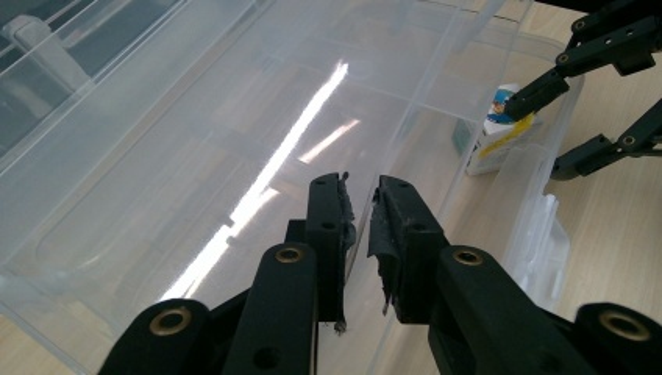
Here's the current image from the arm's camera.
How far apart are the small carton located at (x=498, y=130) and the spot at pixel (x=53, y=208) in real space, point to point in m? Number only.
0.419
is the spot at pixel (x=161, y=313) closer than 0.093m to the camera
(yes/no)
yes
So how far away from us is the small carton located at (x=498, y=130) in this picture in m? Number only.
0.262
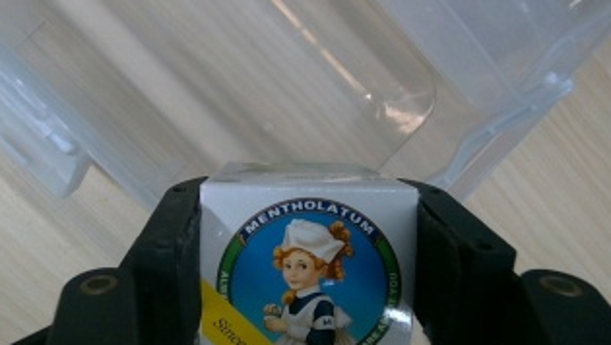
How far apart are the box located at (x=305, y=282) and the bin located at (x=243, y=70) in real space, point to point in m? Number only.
0.209
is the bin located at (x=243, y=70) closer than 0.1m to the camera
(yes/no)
no
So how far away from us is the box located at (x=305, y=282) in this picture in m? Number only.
0.084
